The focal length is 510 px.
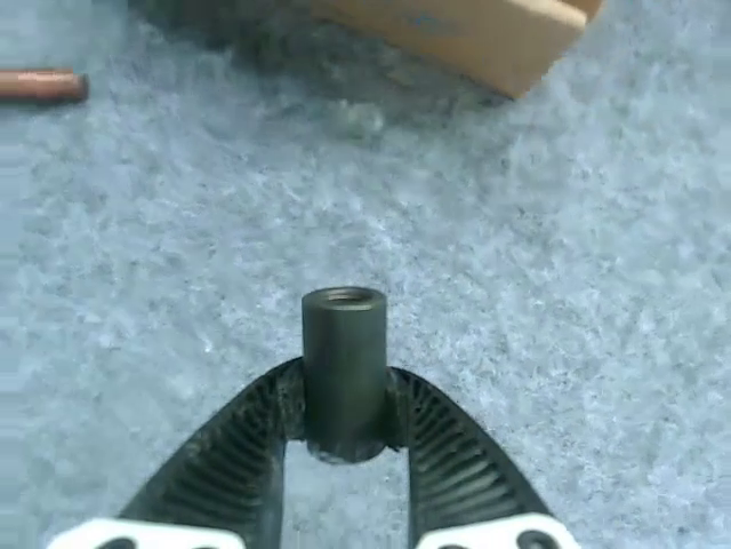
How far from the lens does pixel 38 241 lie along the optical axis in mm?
172

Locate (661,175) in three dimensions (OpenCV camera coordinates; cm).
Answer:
(9.9, -3.5, 18.0)

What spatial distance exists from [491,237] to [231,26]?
0.113 m

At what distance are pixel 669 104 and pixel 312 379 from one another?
159 mm

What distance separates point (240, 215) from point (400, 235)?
55 millimetres

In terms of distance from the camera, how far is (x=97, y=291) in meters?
0.172

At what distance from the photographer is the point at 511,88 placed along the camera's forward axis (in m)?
0.172

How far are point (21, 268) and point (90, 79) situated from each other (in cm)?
6.7

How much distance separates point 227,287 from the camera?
174 millimetres

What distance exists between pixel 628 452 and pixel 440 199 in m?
0.108

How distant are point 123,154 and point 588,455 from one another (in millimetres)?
187

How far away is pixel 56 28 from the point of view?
17.2 centimetres

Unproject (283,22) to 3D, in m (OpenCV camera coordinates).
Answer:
(-0.032, -0.086, 0.175)

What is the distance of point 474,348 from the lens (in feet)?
0.579

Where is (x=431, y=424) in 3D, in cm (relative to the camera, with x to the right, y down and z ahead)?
(1.0, 2.9, 10.1)

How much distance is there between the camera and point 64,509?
17.1 centimetres

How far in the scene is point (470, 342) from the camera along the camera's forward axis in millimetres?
176

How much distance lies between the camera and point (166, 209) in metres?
0.173
